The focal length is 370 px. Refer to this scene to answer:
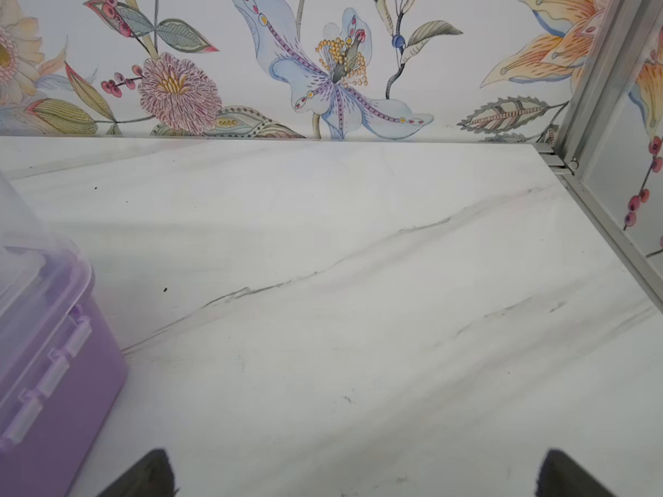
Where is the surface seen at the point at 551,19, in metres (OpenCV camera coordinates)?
(0.229, -0.222, 0.381)

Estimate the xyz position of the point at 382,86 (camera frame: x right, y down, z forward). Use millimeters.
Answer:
(59, -172, 428)

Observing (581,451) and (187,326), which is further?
(187,326)

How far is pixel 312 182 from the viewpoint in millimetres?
362

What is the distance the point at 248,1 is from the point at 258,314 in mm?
304

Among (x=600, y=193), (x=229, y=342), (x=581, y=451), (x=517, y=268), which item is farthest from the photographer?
(x=600, y=193)

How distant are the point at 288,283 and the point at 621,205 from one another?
0.367m

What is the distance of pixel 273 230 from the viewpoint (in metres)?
0.308

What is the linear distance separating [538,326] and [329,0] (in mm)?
342

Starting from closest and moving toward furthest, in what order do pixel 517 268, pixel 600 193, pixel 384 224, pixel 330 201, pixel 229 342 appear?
pixel 229 342 < pixel 517 268 < pixel 384 224 < pixel 330 201 < pixel 600 193

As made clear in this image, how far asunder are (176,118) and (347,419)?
40.0 centimetres

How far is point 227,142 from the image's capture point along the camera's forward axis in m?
0.419

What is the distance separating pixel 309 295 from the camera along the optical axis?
10.12 inches

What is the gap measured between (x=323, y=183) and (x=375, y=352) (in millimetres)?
183

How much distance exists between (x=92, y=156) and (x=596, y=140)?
55.1 centimetres

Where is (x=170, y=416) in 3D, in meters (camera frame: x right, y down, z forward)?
(-0.084, 0.083, 0.197)

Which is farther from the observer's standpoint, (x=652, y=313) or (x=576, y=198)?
(x=576, y=198)

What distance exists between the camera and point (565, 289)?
25.8 centimetres

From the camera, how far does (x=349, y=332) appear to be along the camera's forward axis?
0.767ft

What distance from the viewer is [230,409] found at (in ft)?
0.652

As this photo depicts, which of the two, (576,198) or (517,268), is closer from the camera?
(517,268)

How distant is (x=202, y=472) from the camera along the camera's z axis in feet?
0.580

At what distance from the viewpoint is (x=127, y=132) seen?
47.3cm
